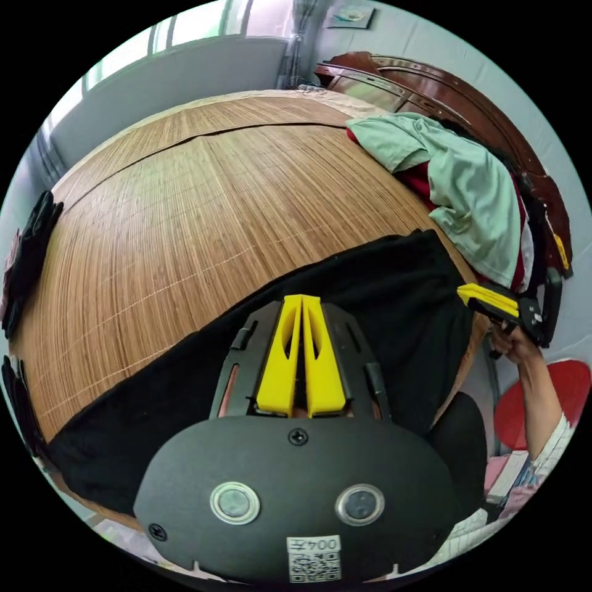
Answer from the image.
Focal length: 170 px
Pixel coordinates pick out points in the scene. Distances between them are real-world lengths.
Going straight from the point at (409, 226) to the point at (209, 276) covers 37.7 cm.
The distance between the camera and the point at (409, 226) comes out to 29.8 cm.
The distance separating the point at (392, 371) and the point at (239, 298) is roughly 19.6 cm.
